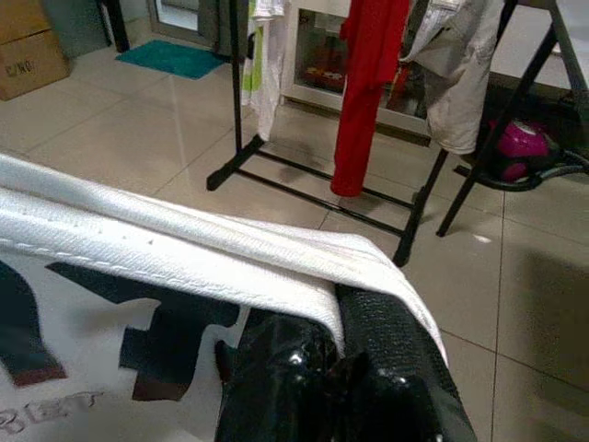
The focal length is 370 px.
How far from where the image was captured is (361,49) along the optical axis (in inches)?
32.07

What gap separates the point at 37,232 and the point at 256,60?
112.4 centimetres

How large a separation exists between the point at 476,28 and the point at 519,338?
73.1 cm

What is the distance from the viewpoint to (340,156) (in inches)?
39.42

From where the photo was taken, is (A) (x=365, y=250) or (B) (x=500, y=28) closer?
(A) (x=365, y=250)

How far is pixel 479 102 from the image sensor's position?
0.79 metres

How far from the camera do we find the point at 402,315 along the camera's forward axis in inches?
2.59

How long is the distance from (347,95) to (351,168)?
19.6cm

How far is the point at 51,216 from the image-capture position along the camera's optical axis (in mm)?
62

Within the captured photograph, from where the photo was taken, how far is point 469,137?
83.6cm

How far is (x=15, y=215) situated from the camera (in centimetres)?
6.1

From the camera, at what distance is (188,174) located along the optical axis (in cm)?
126.3

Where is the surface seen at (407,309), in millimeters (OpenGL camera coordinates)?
(21, -17, -68)

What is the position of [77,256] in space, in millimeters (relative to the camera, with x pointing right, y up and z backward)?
(-36, -7, -61)

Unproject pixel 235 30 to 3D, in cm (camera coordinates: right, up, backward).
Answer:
(-17.1, 52.5, -105.1)

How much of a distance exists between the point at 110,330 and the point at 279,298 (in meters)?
0.07

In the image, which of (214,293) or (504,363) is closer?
(214,293)

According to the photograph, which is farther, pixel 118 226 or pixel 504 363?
pixel 504 363

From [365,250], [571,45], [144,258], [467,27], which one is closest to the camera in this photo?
[144,258]

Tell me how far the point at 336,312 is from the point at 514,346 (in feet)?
3.40

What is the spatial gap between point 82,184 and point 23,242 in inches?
0.52

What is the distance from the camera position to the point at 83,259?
0.202ft

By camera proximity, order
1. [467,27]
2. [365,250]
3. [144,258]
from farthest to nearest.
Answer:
[467,27] > [365,250] > [144,258]
